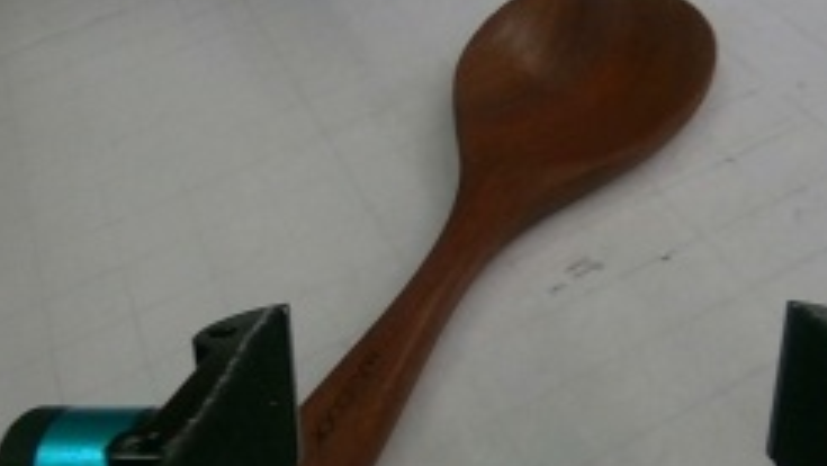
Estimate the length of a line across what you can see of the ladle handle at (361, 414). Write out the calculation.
Actual span ≈ 1.9 cm
Edge pixels: (315, 389), (389, 430)
Span in pixels = sqrt((389 - 315)^2 + (430 - 389)^2) = 85 px
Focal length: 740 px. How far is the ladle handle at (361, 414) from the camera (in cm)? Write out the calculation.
Distance = focal length * actual span / span in pixels = 740 * 1.9 / 85 = 16.5 cm
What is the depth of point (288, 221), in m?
0.215
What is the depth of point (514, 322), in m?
0.184
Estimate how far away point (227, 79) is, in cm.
26.1
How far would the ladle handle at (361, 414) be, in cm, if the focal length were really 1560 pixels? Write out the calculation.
Distance = focal length * actual span / span in pixels = 1560 * 1.9 / 85 = 34.9 cm
